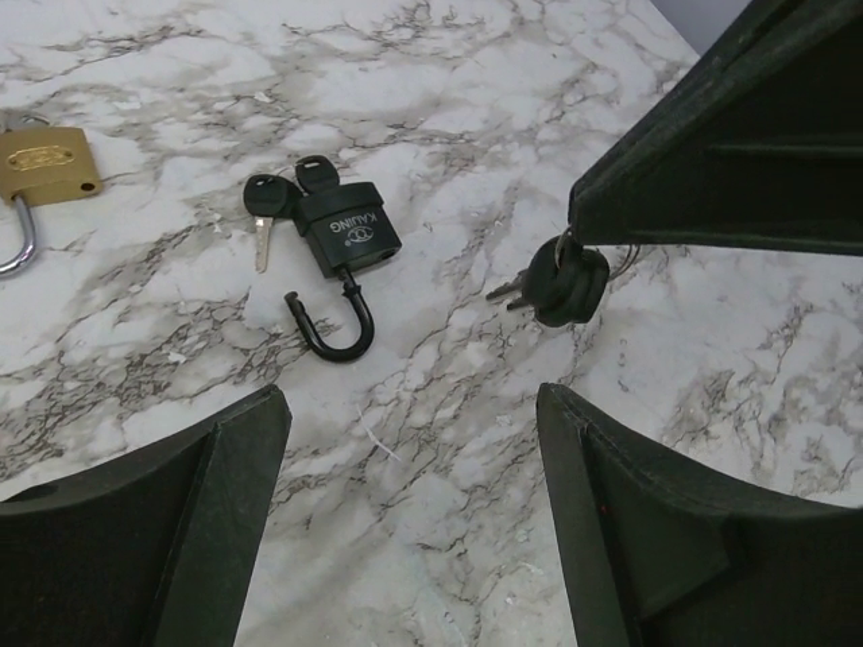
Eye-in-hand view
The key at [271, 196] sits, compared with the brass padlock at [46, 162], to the right in the photo.
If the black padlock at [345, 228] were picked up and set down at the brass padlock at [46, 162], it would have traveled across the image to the left.
